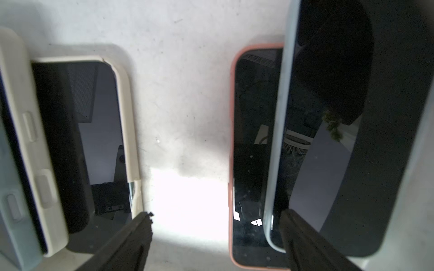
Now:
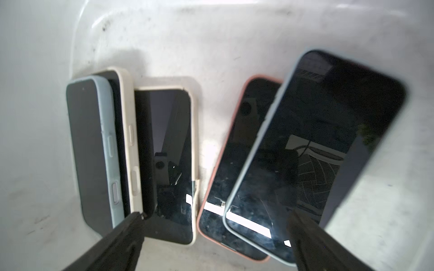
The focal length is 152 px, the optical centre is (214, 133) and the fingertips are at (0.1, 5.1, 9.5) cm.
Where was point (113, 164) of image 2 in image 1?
[5, 169]
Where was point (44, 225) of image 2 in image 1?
out of view
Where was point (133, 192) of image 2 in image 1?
[43, 203]
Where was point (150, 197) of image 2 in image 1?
[79, 206]
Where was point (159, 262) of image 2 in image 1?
out of view
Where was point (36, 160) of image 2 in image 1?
out of view
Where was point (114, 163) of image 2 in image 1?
[7, 167]
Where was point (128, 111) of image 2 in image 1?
[20, 92]
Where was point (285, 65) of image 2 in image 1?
[240, 32]
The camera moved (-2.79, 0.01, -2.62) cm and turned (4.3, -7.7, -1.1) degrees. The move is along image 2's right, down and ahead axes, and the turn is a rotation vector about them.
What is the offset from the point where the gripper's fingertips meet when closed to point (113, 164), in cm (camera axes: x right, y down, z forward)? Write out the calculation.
Match in image 1: (5, 169)
Lens distortion: small
With the camera's turn undone = (5, 169) rotated by (-4.3, 7.7, 1.1) degrees = (52, 172)
Disparity in x = 52 - 113 = -61 px
Pixels from centre = 52 - 214 = -162 px
Depth = (focal length · move right - pixels from centre · move ahead) / disparity = (152 · (-2.79) - (-162) · (-2.62)) / (-61) = (-424.08 - 424.44) / (-61) = -848.52 / (-61) = 13.9 cm
Right of the camera = (x - centre x) · depth / focal length = (113 - 214) · 13.9 / 152 = -9.2 cm
Down from the camera = (y - centre y) · depth / focal length = (164 - 133) · 13.9 / 152 = 2.8 cm
From the fingertips = (right, down, depth) - fingertips = (-9.2, 2.8, 13.9) - (0.1, 5.1, 9.5) = (-9.3, -2.3, 4.4) cm
Would the fingertips close on that exact spot? no
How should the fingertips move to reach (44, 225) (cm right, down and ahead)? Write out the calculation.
Match in image 1: out of view, so can't triangulate
Depth ≈ 15.8 cm
Right of the camera ≈ -17.8 cm
Down from the camera ≈ 8.9 cm
From the fingertips = (right, down, depth) - fingertips = (-17.8, 8.9, 15.8) - (0.1, 5.1, 9.5) = (-17.9, 3.8, 6.3) cm
Would the fingertips close on that exact spot? no
